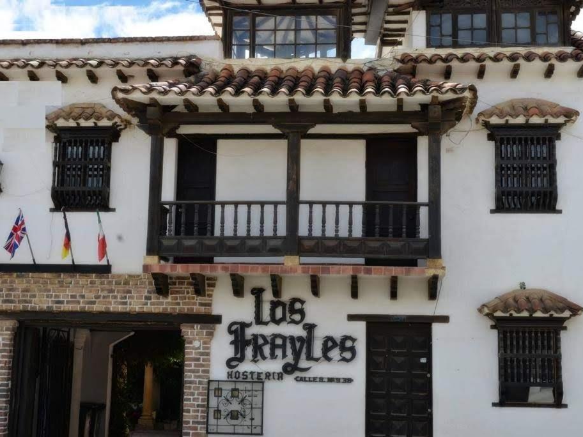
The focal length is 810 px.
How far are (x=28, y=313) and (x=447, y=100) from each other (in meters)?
7.19

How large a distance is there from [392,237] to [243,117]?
2.82 meters

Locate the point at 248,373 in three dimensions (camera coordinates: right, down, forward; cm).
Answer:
(-64, 233, 1218)

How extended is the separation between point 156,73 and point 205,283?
136 inches

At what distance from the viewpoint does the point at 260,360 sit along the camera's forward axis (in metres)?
12.2

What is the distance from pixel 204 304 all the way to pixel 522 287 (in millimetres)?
4759

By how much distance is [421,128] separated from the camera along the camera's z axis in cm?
1183

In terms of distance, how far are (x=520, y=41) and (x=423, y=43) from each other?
1.56 metres

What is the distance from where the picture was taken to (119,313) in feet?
41.2

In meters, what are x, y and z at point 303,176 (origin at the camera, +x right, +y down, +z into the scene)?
(0.18, -0.66, 12.66)

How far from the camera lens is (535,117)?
12.1 metres

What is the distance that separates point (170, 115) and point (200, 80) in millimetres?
1054

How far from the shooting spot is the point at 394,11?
558 inches

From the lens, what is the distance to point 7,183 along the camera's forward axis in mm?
12968

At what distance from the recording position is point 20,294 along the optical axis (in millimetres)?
12642

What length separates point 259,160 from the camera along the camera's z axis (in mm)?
12778

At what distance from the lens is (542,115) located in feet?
39.7

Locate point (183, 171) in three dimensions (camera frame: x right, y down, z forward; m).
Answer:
(-1.73, -0.75, 12.97)
